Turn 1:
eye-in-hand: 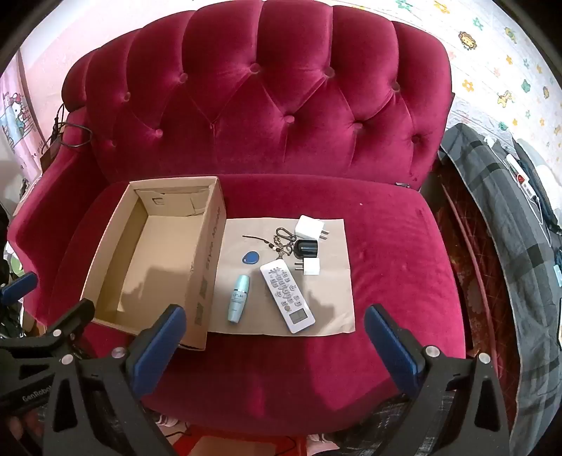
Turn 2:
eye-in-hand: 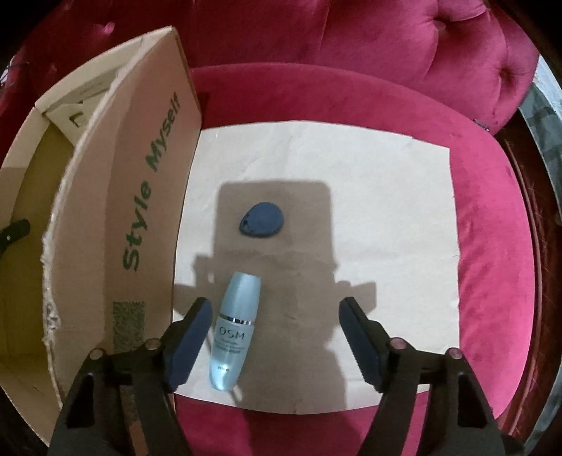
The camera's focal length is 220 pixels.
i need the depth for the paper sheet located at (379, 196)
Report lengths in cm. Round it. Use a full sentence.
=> The camera depth at the paper sheet located at (379, 196) is 17cm.
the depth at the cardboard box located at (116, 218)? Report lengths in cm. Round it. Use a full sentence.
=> From the lens, the cardboard box located at (116, 218) is about 8cm away.
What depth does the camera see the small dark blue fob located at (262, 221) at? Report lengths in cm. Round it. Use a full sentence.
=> From where the picture was taken, the small dark blue fob located at (262, 221) is about 16cm away.
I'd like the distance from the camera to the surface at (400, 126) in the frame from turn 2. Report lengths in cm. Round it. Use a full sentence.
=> The picture puts the surface at (400, 126) in the frame from turn 2 at a depth of 20cm.
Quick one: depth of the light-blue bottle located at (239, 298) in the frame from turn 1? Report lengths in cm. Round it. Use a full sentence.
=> The z-distance from the camera to the light-blue bottle located at (239, 298) in the frame from turn 1 is 36cm.
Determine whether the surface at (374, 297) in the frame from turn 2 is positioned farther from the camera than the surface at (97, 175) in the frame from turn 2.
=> yep
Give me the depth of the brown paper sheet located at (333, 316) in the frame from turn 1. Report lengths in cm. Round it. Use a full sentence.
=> The camera is separated from the brown paper sheet located at (333, 316) in the frame from turn 1 by 36cm.
